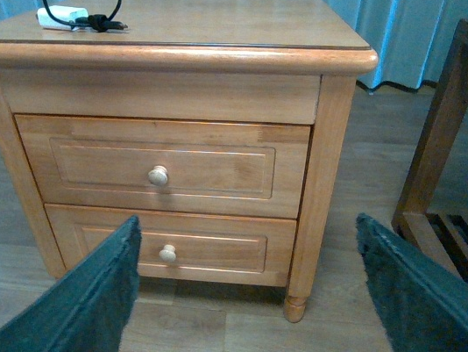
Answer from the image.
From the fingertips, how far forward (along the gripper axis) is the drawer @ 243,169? 0.291 m
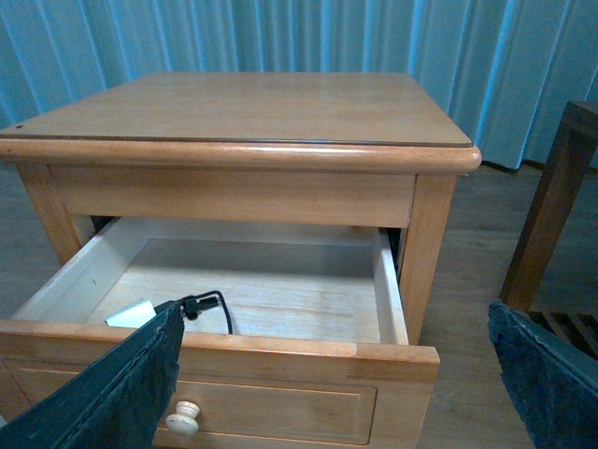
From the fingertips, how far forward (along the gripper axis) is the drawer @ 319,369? 0.099 m
